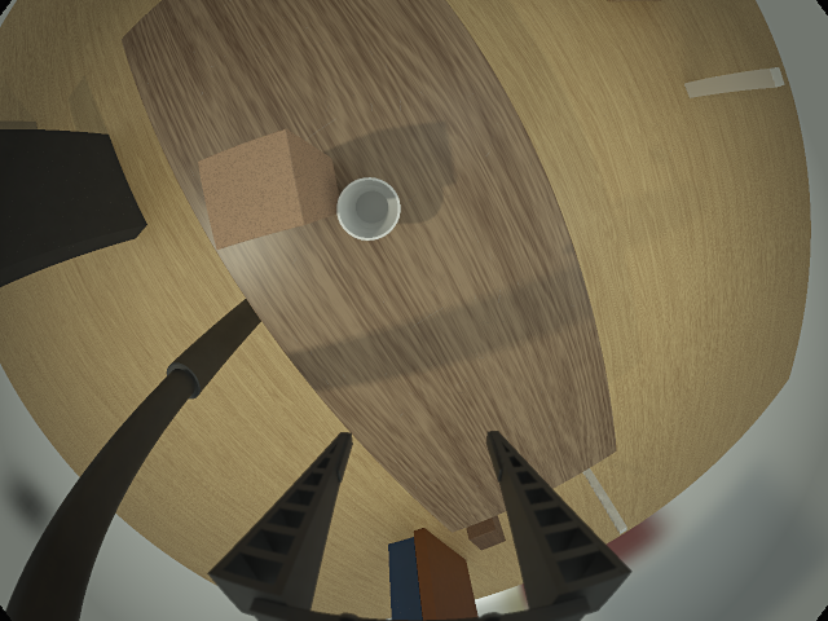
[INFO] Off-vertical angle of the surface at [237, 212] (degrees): 90
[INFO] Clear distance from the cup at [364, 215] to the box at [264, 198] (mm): 6
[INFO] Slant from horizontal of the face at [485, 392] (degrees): 0
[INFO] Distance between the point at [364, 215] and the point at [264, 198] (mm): 237
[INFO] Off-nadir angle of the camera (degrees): 21
